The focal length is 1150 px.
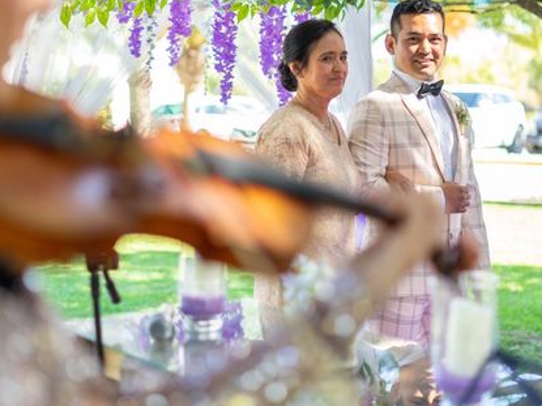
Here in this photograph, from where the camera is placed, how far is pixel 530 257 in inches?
441

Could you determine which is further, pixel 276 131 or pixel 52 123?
pixel 276 131

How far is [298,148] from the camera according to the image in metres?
3.64

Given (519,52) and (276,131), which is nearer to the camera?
(276,131)

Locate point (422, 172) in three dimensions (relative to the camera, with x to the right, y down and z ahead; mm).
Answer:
(513, -102, 3901)

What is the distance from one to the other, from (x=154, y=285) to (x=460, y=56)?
77.1ft

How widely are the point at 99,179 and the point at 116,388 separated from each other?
221mm

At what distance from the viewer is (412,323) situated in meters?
3.71

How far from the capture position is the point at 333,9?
16.7 ft

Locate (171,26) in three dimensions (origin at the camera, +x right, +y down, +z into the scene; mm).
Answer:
(-477, -847, 5514)

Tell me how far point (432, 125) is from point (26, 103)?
2986 millimetres

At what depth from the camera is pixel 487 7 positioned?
6212 mm

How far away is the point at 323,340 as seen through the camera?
976 mm

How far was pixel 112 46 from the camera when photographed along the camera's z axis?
4.61 m

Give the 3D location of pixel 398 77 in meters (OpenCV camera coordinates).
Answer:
(0.45, -0.44, 4.04)

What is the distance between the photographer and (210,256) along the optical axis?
107 centimetres

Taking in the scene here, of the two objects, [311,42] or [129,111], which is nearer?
[129,111]

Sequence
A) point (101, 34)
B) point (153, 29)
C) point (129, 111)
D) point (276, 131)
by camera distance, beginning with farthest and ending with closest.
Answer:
point (153, 29) > point (101, 34) > point (276, 131) > point (129, 111)

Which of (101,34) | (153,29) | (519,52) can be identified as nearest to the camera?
(101,34)

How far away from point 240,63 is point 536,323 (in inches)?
121

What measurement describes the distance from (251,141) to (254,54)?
80cm

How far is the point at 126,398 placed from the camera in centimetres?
101

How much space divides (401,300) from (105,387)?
277 cm
